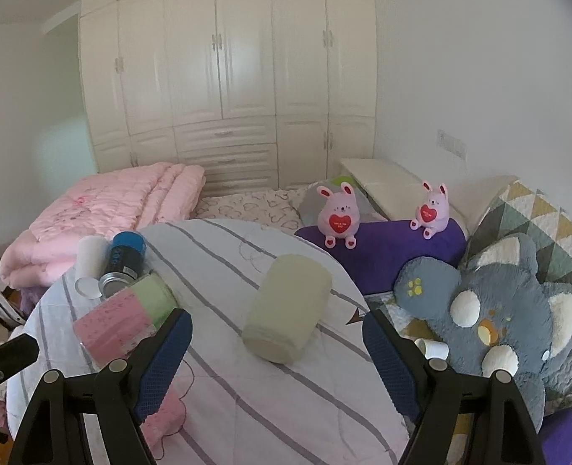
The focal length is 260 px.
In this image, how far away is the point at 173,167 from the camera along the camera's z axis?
4.907ft

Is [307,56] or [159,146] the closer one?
[307,56]

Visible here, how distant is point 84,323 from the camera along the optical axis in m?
0.21

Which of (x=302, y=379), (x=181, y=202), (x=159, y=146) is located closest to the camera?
(x=302, y=379)

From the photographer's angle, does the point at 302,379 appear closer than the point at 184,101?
Yes

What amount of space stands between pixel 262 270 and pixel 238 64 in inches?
70.02

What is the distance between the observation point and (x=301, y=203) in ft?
4.45

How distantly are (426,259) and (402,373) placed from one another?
2.251 feet

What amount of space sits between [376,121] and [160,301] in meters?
2.04

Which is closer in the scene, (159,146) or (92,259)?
(92,259)

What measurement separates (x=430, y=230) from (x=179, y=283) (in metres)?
0.69

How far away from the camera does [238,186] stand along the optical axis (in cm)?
205.2

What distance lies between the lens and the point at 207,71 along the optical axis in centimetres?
157.3

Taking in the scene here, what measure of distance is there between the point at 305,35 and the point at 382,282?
1769 mm

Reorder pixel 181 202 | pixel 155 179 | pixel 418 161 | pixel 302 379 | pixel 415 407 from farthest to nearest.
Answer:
1. pixel 418 161
2. pixel 155 179
3. pixel 181 202
4. pixel 302 379
5. pixel 415 407

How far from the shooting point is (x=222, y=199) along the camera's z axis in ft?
5.25

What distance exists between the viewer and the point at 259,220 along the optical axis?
1366 millimetres

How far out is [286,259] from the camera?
0.29 meters

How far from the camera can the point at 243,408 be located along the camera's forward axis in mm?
206

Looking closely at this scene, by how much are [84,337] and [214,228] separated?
0.32 m

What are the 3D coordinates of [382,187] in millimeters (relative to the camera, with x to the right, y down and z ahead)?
(504, -239, 1280)

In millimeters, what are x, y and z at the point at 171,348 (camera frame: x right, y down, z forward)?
(-44, 45, 86)

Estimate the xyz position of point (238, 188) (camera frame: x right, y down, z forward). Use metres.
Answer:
(-0.383, -0.358, 2.061)
